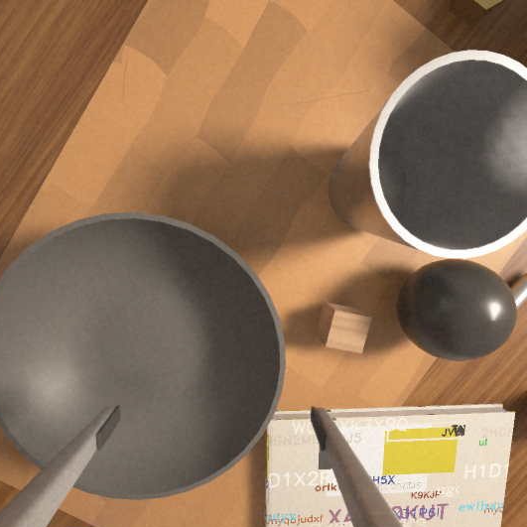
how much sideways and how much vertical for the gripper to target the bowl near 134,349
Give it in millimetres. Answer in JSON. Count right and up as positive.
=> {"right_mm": -56, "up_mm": 1}
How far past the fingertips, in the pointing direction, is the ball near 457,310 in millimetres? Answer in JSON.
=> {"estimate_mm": 30}
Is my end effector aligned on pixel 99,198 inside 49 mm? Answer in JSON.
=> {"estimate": false}
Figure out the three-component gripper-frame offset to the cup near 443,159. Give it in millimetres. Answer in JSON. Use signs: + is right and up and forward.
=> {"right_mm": 113, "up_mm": 109, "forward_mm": 47}
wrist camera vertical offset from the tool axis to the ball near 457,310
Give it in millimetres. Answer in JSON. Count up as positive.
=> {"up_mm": 35}
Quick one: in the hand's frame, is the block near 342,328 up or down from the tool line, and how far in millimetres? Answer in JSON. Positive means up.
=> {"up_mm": 18}
